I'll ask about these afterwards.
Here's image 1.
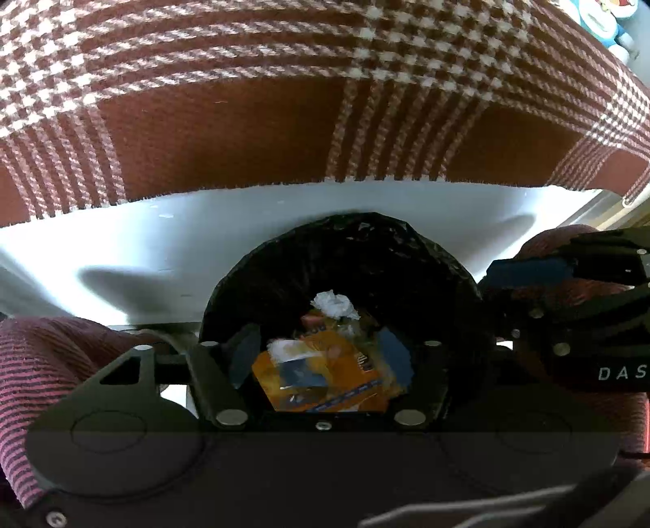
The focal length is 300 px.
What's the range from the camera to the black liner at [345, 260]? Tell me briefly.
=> The black liner at [345, 260] sits about 33.7 cm away.
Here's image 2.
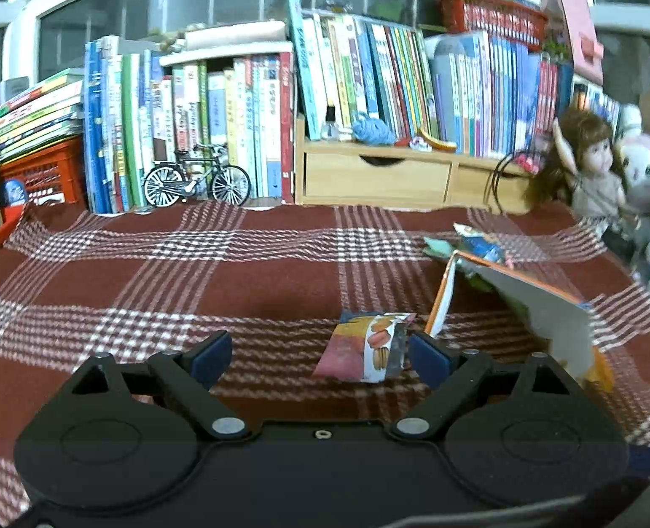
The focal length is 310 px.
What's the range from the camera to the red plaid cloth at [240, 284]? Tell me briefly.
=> Roughly 27.5 cm from the viewpoint.
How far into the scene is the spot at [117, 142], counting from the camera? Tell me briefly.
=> It's roughly 39.2 cm from the lens.
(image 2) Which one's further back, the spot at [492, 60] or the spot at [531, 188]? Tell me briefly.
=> I'd go with the spot at [531, 188].
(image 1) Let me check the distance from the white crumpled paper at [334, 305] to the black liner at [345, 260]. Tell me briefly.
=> About 6.1 cm, straight-line.
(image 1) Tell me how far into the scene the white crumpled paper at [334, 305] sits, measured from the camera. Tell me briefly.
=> Looks like 36.2 cm.
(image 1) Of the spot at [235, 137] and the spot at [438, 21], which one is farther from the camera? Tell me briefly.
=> Probably the spot at [235, 137].
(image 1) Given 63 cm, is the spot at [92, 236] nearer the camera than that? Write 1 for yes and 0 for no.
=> 1
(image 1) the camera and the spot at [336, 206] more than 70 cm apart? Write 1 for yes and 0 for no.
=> 0
